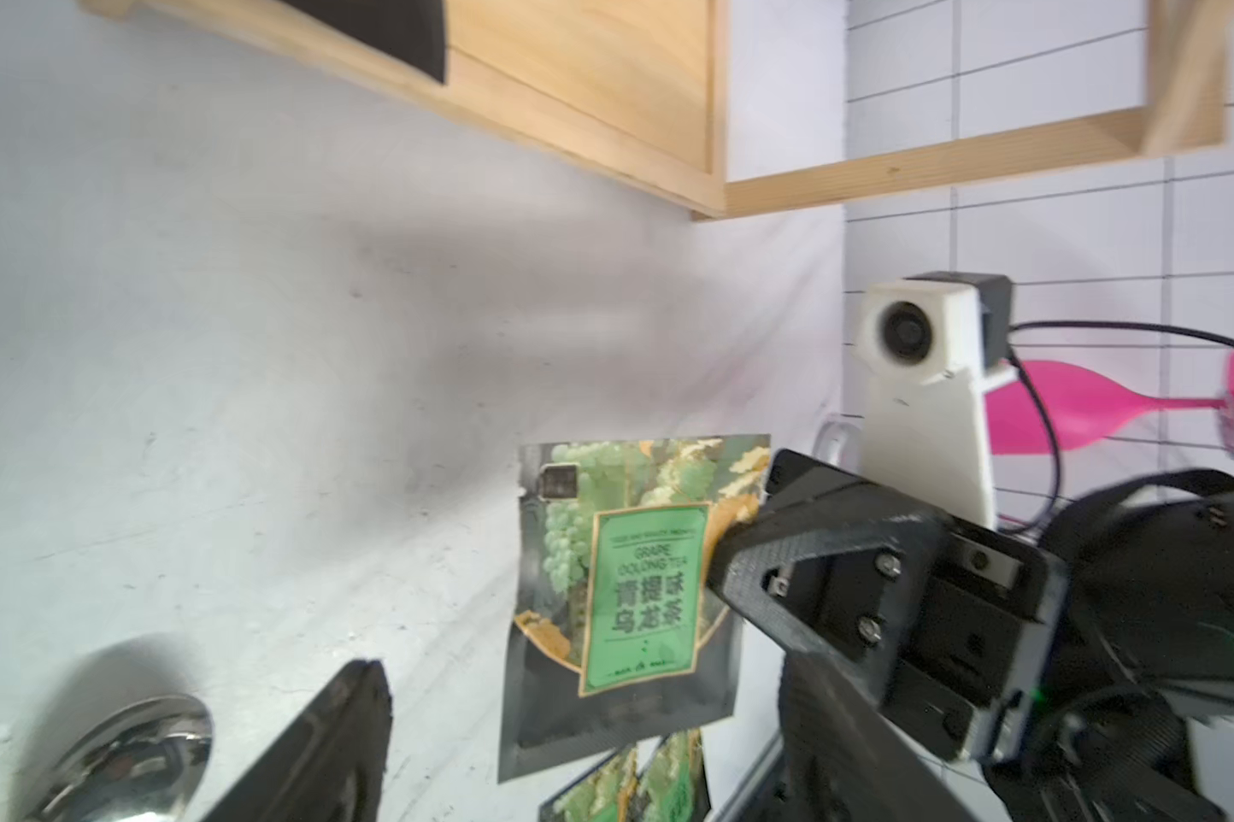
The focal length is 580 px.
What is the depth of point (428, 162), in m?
0.216
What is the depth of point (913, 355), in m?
0.182
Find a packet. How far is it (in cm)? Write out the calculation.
Position in the image: (622, 643)
Opposite edges: (625, 744), (646, 441)
Size in the image = √((646 − 625)² + (744 − 441)²) = 304 px
True size ≈ 8.0 cm
Distance = focal length × true size ÷ size in the image = 580 × 8.0 ÷ 304 = 15.3 cm
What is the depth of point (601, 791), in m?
0.308
